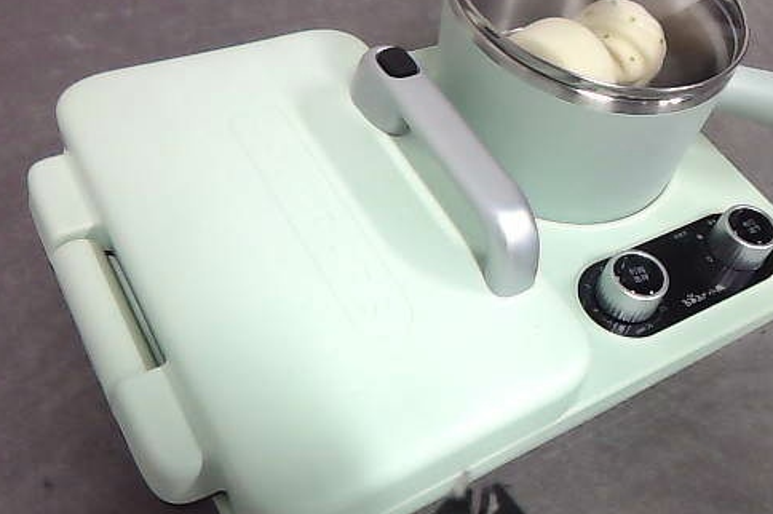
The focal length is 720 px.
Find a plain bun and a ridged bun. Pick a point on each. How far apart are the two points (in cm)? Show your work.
Plain bun: pixel (562, 45), depth ≈ 36.6 cm
Ridged bun: pixel (631, 32), depth ≈ 37.5 cm
Offset across the image ≈ 3.8 cm
Depth offset = 37.5 − 36.6 = 0.9 cm
Straight-line distance = √(offset across the image² + depth offset²) = √(3.8² + 0.9²) = 3.9 cm
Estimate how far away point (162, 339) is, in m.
0.294
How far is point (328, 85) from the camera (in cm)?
38.0
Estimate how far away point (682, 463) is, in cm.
39.9
